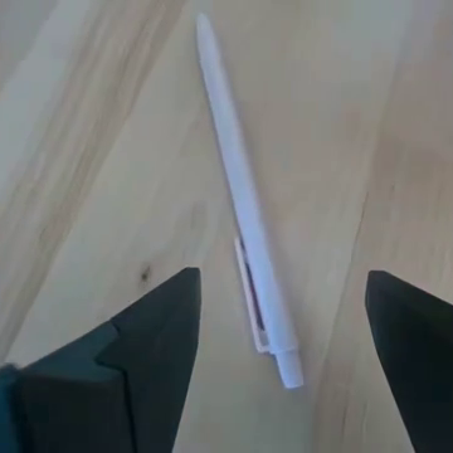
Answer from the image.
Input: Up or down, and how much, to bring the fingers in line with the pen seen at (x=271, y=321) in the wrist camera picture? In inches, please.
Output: down 0.7
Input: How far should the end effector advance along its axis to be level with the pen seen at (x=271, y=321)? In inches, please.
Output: 0.5
